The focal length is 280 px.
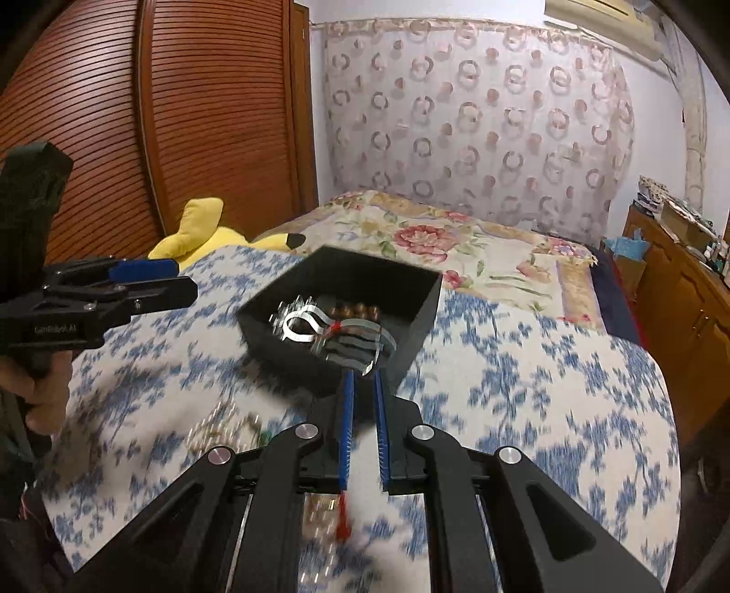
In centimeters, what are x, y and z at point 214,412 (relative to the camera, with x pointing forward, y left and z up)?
(19.3, 12.1, -8.4)

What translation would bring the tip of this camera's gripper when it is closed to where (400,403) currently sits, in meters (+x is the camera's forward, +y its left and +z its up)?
(-0.034, -0.012, 0.003)

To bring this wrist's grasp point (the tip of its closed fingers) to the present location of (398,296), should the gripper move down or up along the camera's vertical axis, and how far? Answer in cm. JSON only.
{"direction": "up", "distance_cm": 4.7}

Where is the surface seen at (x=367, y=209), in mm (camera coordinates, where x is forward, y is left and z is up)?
(1256, -18, 459)

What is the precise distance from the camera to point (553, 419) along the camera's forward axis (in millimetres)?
173

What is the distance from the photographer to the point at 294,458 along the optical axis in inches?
2.58

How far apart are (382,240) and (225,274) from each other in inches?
30.45

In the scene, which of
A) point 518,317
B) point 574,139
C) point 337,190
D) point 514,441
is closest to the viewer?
point 514,441

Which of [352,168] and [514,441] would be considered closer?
[514,441]

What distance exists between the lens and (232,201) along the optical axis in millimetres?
953

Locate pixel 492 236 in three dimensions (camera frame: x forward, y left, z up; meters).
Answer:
(1.099, -0.556, 0.306)

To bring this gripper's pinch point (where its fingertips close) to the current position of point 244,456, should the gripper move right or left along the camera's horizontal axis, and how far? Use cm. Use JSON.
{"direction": "left", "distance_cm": 3.6}

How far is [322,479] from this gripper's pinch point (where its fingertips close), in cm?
6.7

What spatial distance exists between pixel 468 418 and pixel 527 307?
671mm

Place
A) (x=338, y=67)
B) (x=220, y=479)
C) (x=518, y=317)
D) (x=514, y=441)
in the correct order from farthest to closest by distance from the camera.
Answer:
(x=338, y=67)
(x=518, y=317)
(x=514, y=441)
(x=220, y=479)

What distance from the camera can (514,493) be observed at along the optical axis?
0.05 meters

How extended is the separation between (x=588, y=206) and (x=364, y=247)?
1.65m

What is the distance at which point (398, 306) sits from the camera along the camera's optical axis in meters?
0.27

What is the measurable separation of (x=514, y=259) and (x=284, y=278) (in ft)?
3.18

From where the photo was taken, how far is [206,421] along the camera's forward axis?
18.5cm

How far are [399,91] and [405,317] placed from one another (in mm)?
2007

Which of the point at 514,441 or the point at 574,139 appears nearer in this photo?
the point at 514,441

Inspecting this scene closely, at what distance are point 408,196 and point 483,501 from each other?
2169mm

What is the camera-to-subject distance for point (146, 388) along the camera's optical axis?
8.13 inches

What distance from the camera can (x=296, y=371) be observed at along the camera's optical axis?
0.20 m

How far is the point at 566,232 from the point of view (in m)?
1.57
